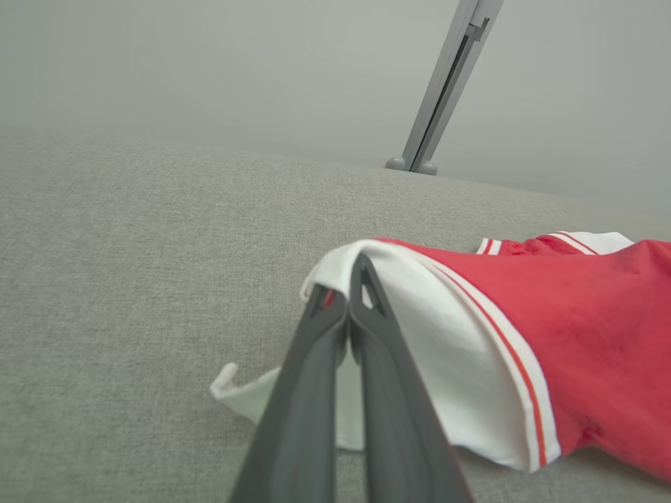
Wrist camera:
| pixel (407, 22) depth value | 500mm. |
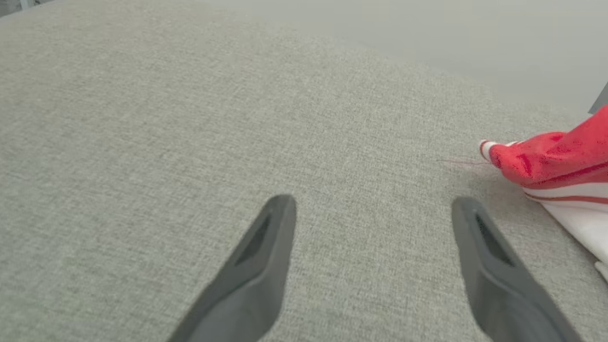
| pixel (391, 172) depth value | 220mm. |
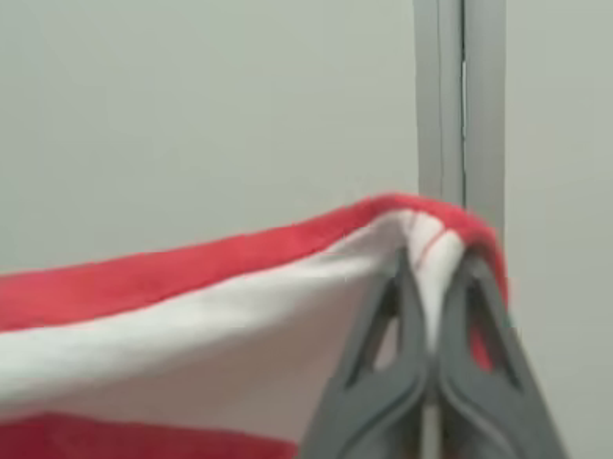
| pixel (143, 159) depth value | 699mm. |
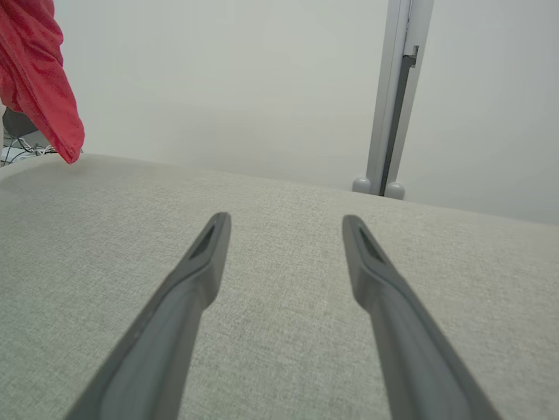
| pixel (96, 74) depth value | 767mm. |
